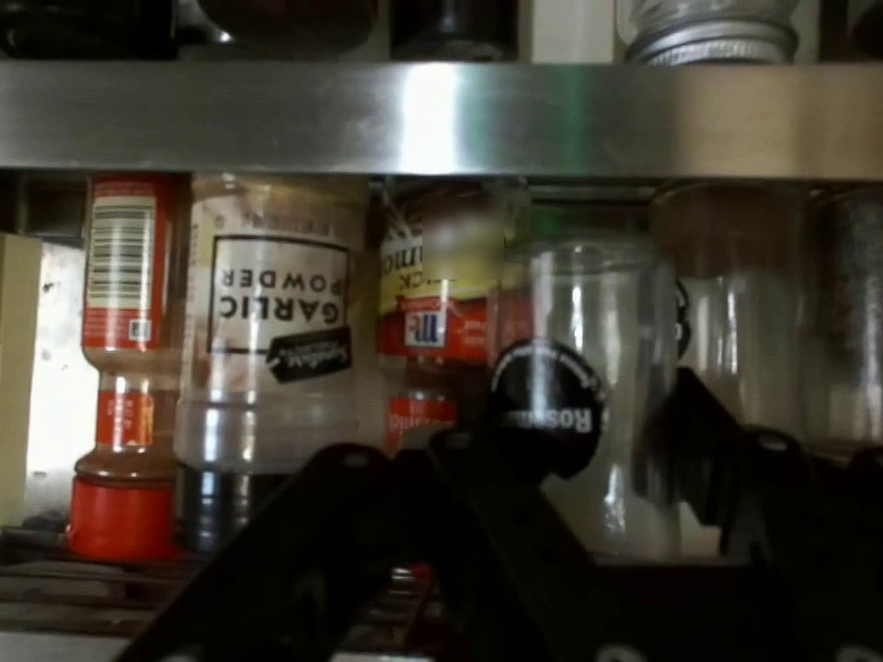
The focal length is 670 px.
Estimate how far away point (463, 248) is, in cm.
18.0
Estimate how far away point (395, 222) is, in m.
0.18
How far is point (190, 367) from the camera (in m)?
0.16
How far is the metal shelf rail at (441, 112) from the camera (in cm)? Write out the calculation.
Actual span: about 2.4 cm
Opposite edges: (441, 175), (442, 63)
Apparent span = sqrt((442 - 441)^2 + (175 - 63)^2) = 112 px
Distance from the camera = focal length * actual span / apparent span = 670 * 2.4 / 112 = 14.4 cm
